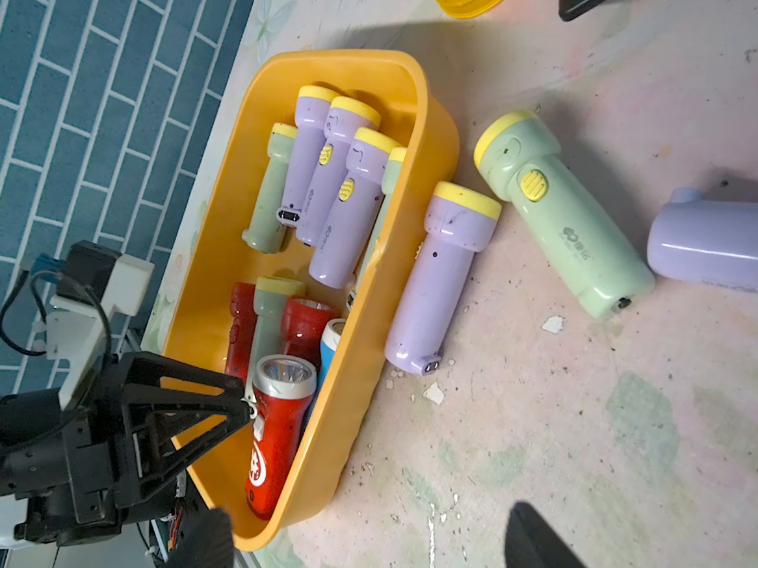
Looking at this wrist-camera photo, should the end effector go up or down to be pointed right at the shallow orange-yellow plastic tray seen at 382,78?
Answer: Up
What's the sideways correction so the jaws line up with the lilac flashlight seen at 461,219 (centimetres)? A rough figure will do.
Answer: Right 6 cm
How far should the end effector advance along its axis to be level with the red flashlight seen at 305,319 (centimetres)? A rough figure will do.
Answer: Around 24 cm
aligned with the red flashlight seen at 305,319 within 5 cm? Return a boolean.
Answer: False
How far away along the pointing direction is the shallow orange-yellow plastic tray seen at 382,78 from the gripper fingertips (centimetres)? A rough figure will do.
Answer: Around 30 cm
Question for the scene: gripper goes 40 cm ahead in its facing direction — is the lilac flashlight seen at 461,219 still beyond it? Return a boolean.
Answer: False
